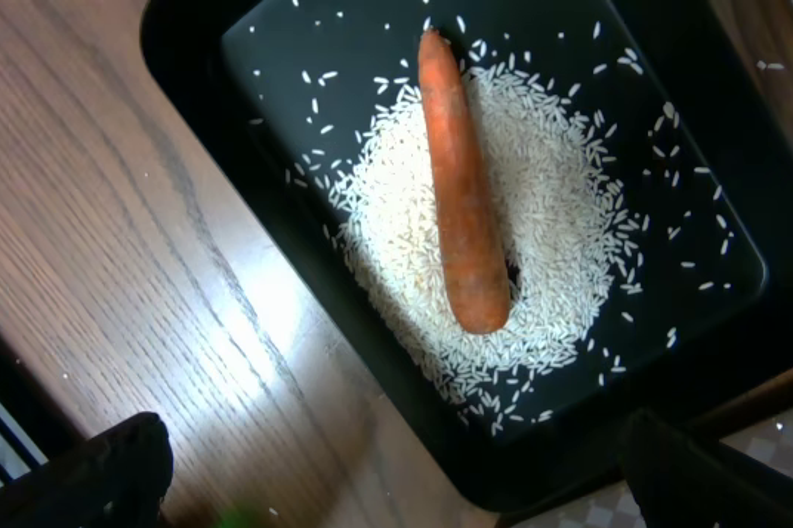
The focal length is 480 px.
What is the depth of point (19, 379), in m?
0.274
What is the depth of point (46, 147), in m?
0.245
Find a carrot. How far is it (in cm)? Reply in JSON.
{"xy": [471, 249], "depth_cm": 20.9}
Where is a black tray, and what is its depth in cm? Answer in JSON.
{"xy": [787, 266], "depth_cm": 21.4}
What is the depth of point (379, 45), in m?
0.219
